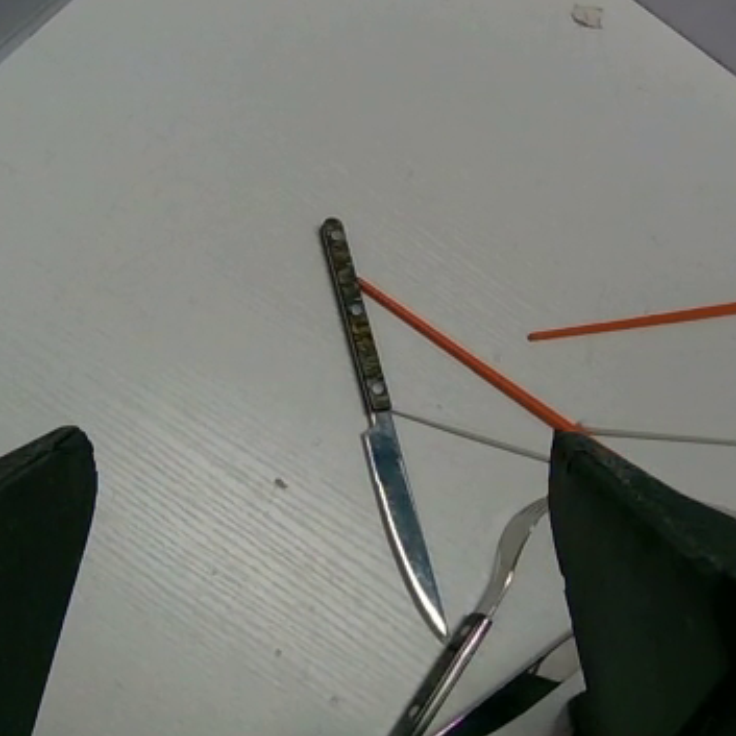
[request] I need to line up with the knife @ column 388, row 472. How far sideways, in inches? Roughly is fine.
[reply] 1 in right
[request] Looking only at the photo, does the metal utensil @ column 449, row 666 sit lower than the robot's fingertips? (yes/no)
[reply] yes
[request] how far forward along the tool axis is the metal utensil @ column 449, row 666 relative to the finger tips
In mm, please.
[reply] 54 mm
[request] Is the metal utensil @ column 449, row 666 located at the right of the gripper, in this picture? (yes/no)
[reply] yes
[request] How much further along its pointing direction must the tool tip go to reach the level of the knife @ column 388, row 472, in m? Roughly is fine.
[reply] 0.14 m
